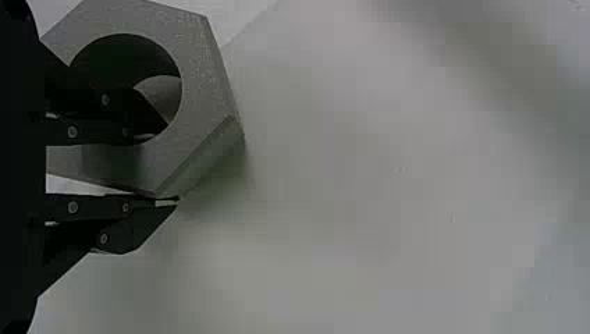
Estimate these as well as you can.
The distance from the camera to the point at (537, 109) is 22.1 centimetres.
In camera coordinates, the point at (550, 294) has a depth of 20.0 centimetres.
The depth at the point at (395, 213) is 19.7 centimetres.
Between the point at (238, 221) and the point at (377, 52), the lens is nearest to the point at (238, 221).
The point at (480, 280) is at a depth of 19.6 centimetres.
